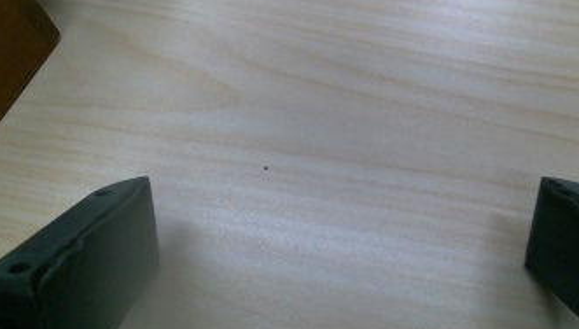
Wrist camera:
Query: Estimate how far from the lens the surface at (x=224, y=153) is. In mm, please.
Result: approximately 111 millimetres
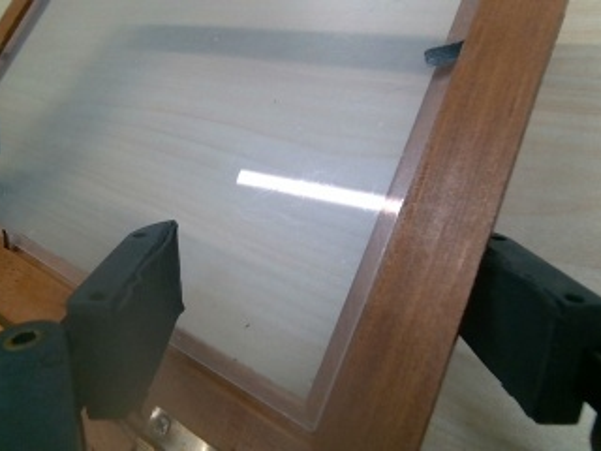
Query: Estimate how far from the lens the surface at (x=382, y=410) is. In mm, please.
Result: approximately 77 millimetres
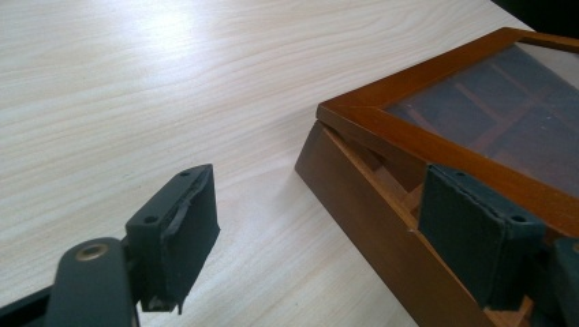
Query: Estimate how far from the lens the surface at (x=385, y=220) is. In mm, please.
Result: approximately 153 millimetres
